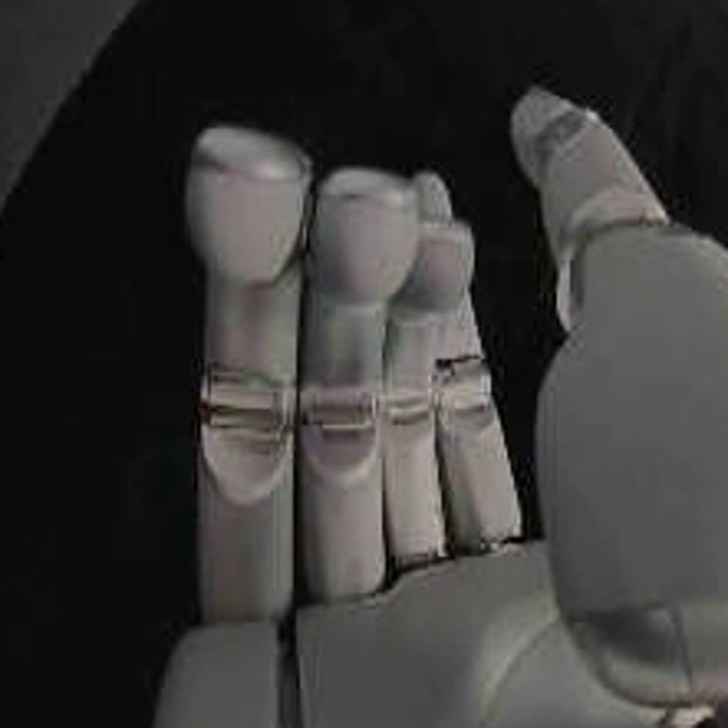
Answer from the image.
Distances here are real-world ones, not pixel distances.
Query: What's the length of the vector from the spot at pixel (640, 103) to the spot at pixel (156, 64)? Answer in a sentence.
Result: They're about 75.1 centimeters apart.
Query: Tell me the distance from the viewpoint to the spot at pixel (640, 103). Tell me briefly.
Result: Close to 60.8 centimeters.
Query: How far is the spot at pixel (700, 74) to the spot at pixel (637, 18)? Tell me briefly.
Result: Estimated: 16.7 centimeters.
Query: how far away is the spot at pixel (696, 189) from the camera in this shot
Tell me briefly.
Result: Approximately 62.1 centimeters.
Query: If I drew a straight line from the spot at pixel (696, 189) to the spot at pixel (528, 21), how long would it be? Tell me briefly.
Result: roughly 40.4 centimeters
